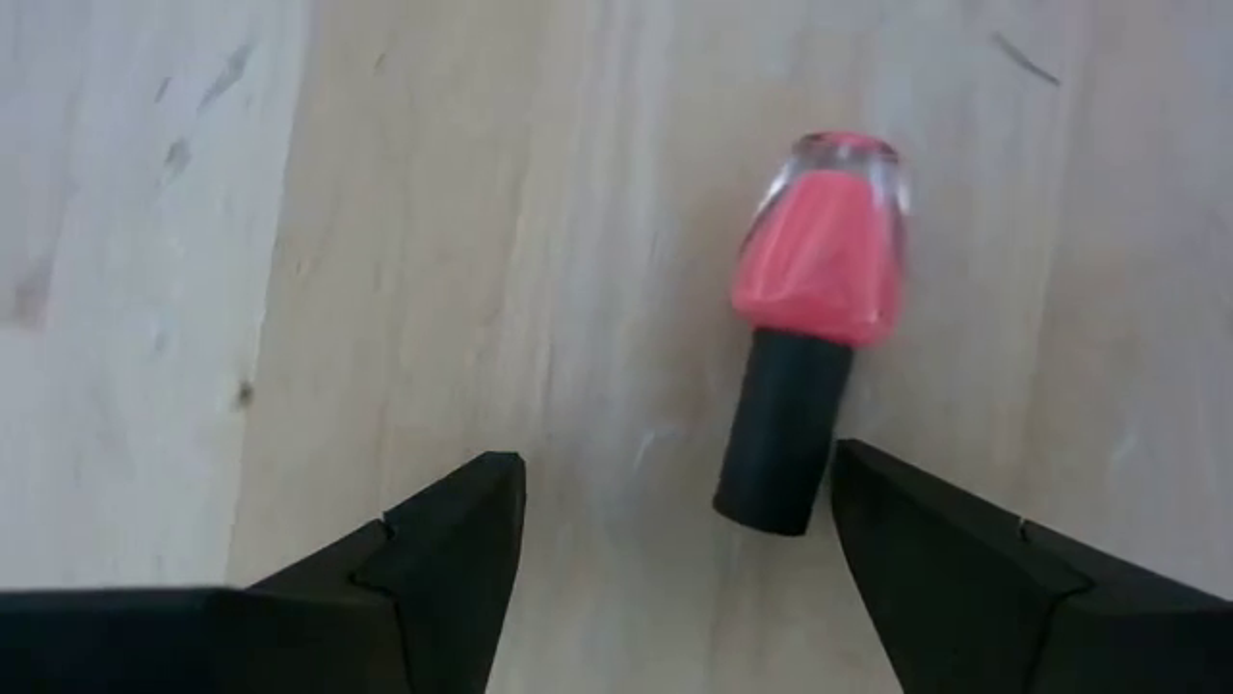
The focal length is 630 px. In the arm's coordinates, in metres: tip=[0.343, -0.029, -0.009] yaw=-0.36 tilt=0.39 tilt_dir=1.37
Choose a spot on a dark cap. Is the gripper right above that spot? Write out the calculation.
Dark cap: pixel (781, 434)
Spot straight below the gripper: (679, 461)
Error right in the image ≈ 0.016 m
Error up in the image ≈ 0.006 m
Image right, in the arm's axes = (cos(yaw), sin(yaw)) = (cos(-0.36), sin(-0.36)) = (0.936, -0.352)
Image up, in the arm's axes = (-sin(yaw), cos(yaw)) = (0.352, 0.936)
Move = error right × image right + error up × image up = 0.016 × (0.936, -0.352) + 0.006 × (0.352, 0.936) = (0.017, 0.000) m
New position = tip + move = (0.343, -0.029) + (0.017, 0.000) = (0.360, -0.029) m
Distance to move = √(0.017² + 0.000²) = 0.017 m
Lined up (within 0.02 m)? 0.017 < 0.02, so yes
